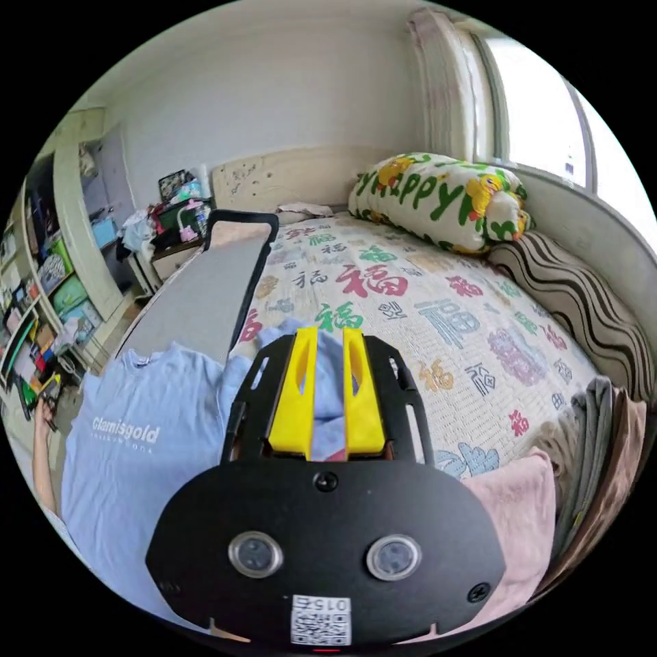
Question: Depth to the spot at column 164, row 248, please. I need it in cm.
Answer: 122.2 cm from the camera.

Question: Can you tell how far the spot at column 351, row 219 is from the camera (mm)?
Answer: About 1221 mm from the camera.

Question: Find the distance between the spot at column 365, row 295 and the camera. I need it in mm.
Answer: Roughly 507 mm from the viewpoint.

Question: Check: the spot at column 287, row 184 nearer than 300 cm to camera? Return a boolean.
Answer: True

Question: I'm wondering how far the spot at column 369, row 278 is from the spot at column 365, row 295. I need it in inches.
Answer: Approximately 4.0 in.

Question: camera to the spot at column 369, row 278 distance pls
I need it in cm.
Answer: It's 57.6 cm away.

